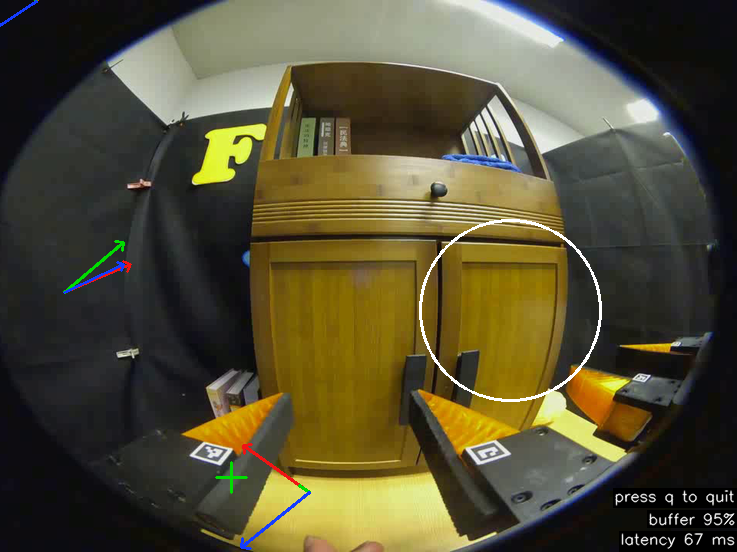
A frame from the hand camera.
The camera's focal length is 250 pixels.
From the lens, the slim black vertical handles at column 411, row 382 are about 0.335 m away.
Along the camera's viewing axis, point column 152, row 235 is 0.625 m out.
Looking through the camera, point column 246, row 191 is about 0.728 m away.
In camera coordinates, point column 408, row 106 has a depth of 0.608 m.
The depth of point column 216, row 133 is 0.709 m.
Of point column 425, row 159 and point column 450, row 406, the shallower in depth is point column 450, row 406.
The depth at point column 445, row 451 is 0.074 m.
